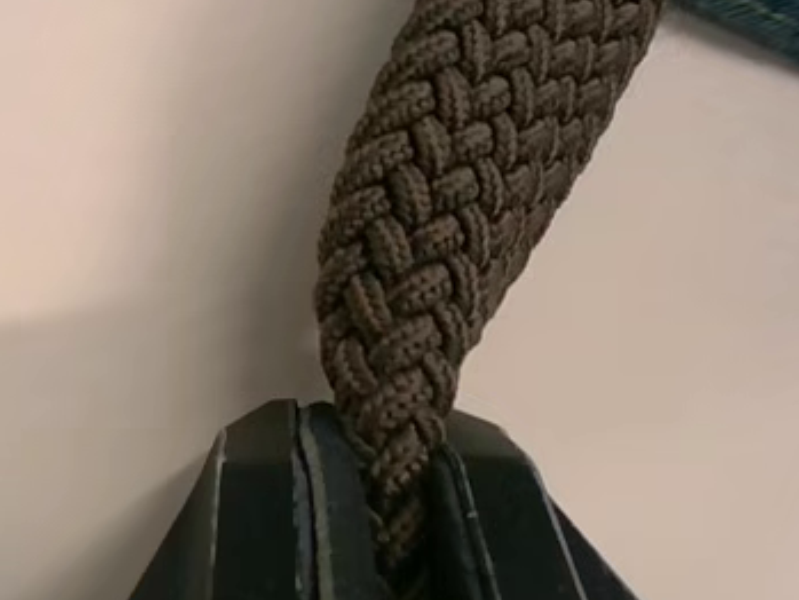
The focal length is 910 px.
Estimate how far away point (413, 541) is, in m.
0.075
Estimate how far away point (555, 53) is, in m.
0.087
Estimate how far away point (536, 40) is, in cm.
8.6
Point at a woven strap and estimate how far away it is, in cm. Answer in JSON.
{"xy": [525, 37], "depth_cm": 8.6}
